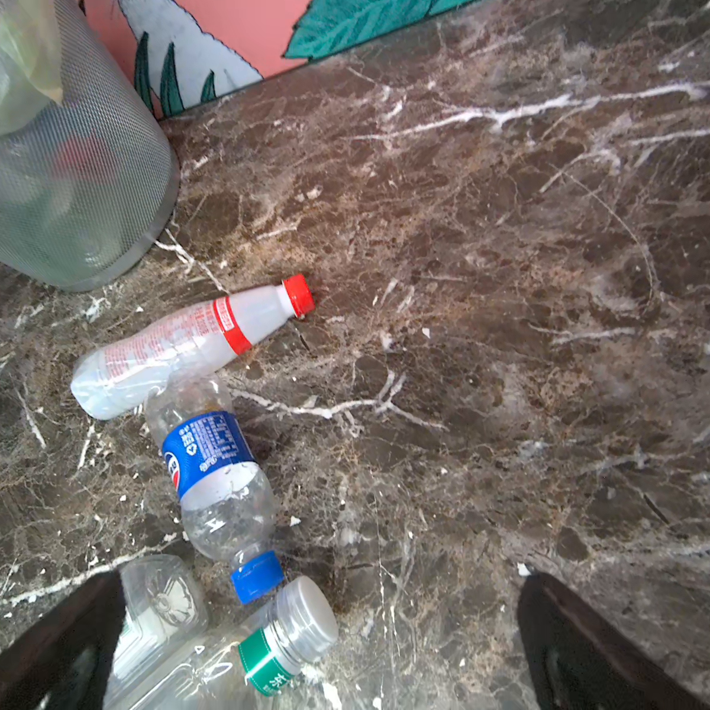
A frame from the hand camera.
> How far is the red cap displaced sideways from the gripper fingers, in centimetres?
left 1.3 centimetres
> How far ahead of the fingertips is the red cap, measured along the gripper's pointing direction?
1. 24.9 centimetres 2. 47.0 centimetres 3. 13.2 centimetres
1.
